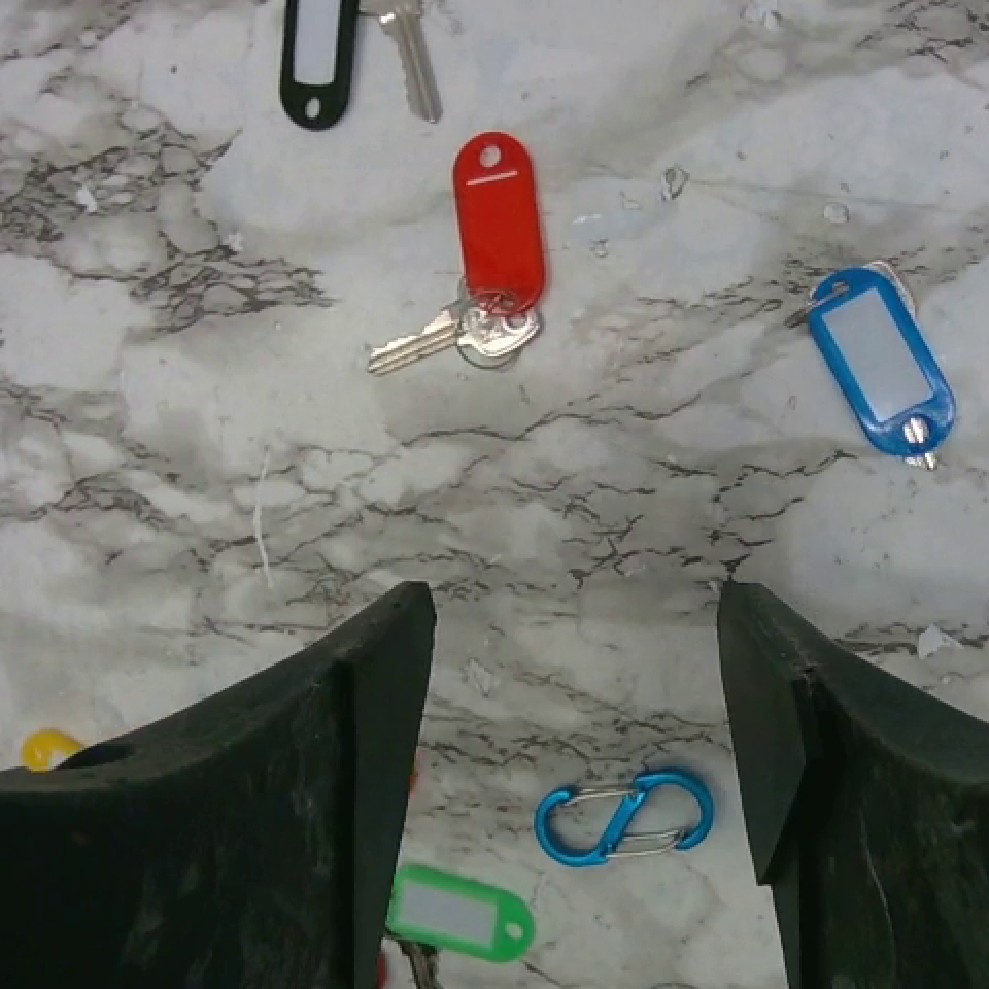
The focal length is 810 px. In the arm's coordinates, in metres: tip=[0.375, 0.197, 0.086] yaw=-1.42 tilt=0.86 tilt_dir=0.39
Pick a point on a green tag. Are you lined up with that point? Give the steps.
Green tag: pixel (450, 911)
Where the gripper would land if lowered vertically: (651, 552)
Offset right in the image ≈ -0.061 m
Offset up in the image ≈ -0.109 m
Image right, in the arm's axes = (cos(yaw), sin(yaw)) = (cos(-1.42), sin(-1.42)) = (0.150, -0.989)
Image up, in the arm's axes = (-sin(yaw), cos(yaw)) = (0.989, 0.150)
Move = offset right × image right + offset up × image up = -0.061 × (0.150, -0.989) + (-0.109) × (0.989, 0.150) = (-0.117, 0.044) m
New position = tip + move = (0.375, 0.197) + (-0.117, 0.044) = (0.258, 0.241) m
Distance to move = √((-0.117)² + 0.044²) = 0.125 m
Lined up (within 0.02 m)? 0.125 ≥ 0.02, so no
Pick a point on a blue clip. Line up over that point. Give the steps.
Blue clip: pixel (615, 843)
Where the gripper would land if lowered vertically: (651, 552)
Offset right in the image ≈ -0.010 m
Offset up in the image ≈ -0.081 m
Image right, in the arm's axes = (cos(yaw), sin(yaw)) = (cos(-1.42), sin(-1.42)) = (0.150, -0.989)
Image up, in the arm's axes = (-sin(yaw), cos(yaw)) = (0.989, 0.150)
Move = offset right × image right + offset up × image up = -0.010 × (0.150, -0.989) + (-0.081) × (0.989, 0.150) = (-0.082, -0.002) m
New position = tip + move = (0.375, 0.197) + (-0.082, -0.002) = (0.293, 0.195) m
Distance to move = √((-0.082)² + (-0.002)²) = 0.082 m
Lined up already (within 0.02 m)? 0.082 ≥ 0.02, so no
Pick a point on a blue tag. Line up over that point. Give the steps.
Blue tag: pixel (889, 376)
Where the gripper would land if lowered vertically: (651, 552)
Offset right in the image ≈ 0.059 m
Offset up in the image ≈ 0.045 m
Image right, in the arm's axes = (cos(yaw), sin(yaw)) = (cos(-1.42), sin(-1.42)) = (0.150, -0.989)
Image up, in the arm's axes = (-sin(yaw), cos(yaw)) = (0.989, 0.150)
Move = offset right × image right + offset up × image up = 0.059 × (0.150, -0.989) + 0.045 × (0.989, 0.150) = (0.053, -0.052) m
New position = tip + move = (0.375, 0.197) + (0.053, -0.052) = (0.428, 0.145) m
Distance to move = √(0.053² + (-0.052)²) = 0.074 m
Lined up already (within 0.02 m)? 0.074 ≥ 0.02, so no
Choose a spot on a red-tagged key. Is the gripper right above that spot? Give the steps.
Red-tagged key: pixel (495, 169)
Where the gripper would land if lowered vertically: (651, 552)
Offset right in the image ≈ -0.041 m
Offset up in the image ≈ 0.102 m
Image right, in the arm's axes = (cos(yaw), sin(yaw)) = (cos(-1.42), sin(-1.42)) = (0.150, -0.989)
Image up, in the arm's axes = (-sin(yaw), cos(yaw)) = (0.989, 0.150)
Move = offset right × image right + offset up × image up = -0.041 × (0.150, -0.989) + 0.102 × (0.989, 0.150) = (0.095, 0.056) m
New position = tip + move = (0.375, 0.197) + (0.095, 0.056) = (0.470, 0.253) m
Distance to move = √(0.095² + 0.056²) = 0.110 m
Lined up (within 0.02 m)? 0.110 ≥ 0.02, so no
